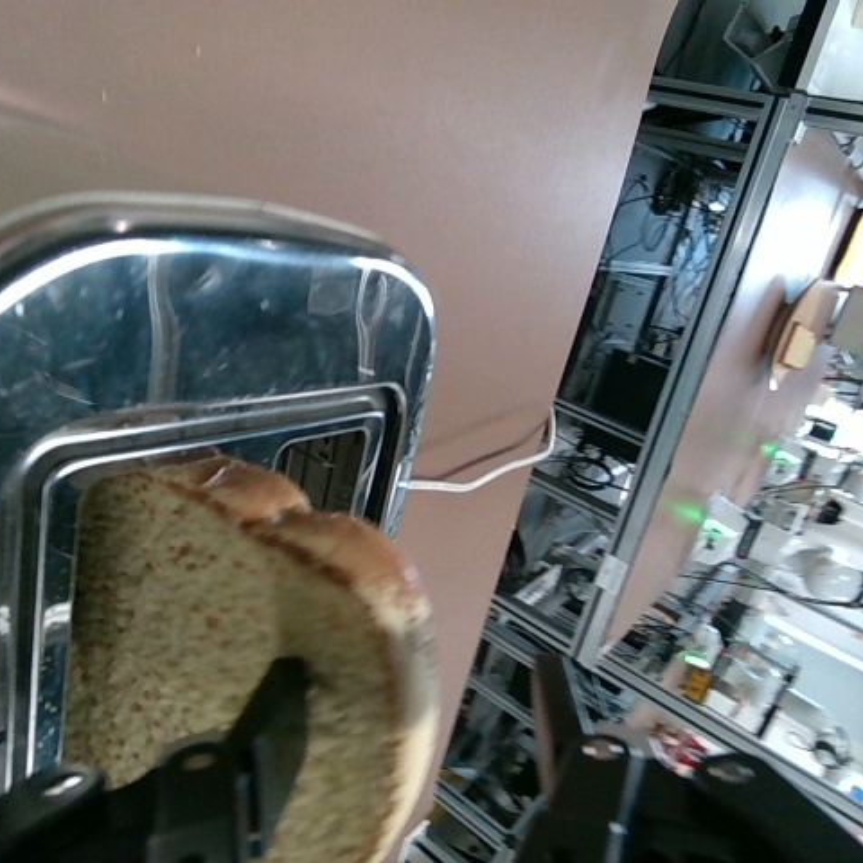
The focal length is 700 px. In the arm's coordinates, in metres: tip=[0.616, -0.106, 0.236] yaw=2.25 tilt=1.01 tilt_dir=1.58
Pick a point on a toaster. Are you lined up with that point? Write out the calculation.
Toaster: at (159, 360)
Where the gripper would land if it went straight down: (420, 687)
Error right in the picture ≈ -0.010 m
Error up in the picture ≈ 0.075 m
Picture right, in the arm's axes = (cos(yaw), sin(yaw)) = (cos(2.25), sin(2.25)) = (-0.628, 0.778)
Picture up, in the arm's axes = (-sin(yaw), cos(yaw)) = (-0.778, -0.628)
Move = error right × picture right + error up × picture up = -0.010 × (-0.628, 0.778) + 0.075 × (-0.778, -0.628) = (-0.052, -0.055) m
New position = tip + move = (0.616, -0.106) + (-0.052, -0.055) = (0.564, -0.161) m
Distance to move = √((-0.052)² + (-0.055)²) = 0.076 m
Lined up (within 0.02 m)? 0.076 ≥ 0.02, so no
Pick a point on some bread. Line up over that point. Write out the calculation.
Bread: at (231, 667)
Where the gripper would land if it went straight down: (420, 687)
Error right in the picture ≈ -0.026 m
Error up in the picture ≈ 0.007 m
Picture right, in the arm's axes = (cos(yaw), sin(yaw)) = (cos(2.25), sin(2.25)) = (-0.628, 0.778)
Picture up, in the arm's axes = (-sin(yaw), cos(yaw)) = (-0.778, -0.628)
Move = error right × picture right + error up × picture up = -0.026 × (-0.628, 0.778) + 0.007 × (-0.778, -0.628) = (0.011, -0.025) m
New position = tip + move = (0.616, -0.106) + (0.011, -0.025) = (0.627, -0.131) m
Distance to move = √(0.011² + (-0.025)²) = 0.027 m
Lined up before the move (within 0.02 m)? 0.027 ≥ 0.02, so no
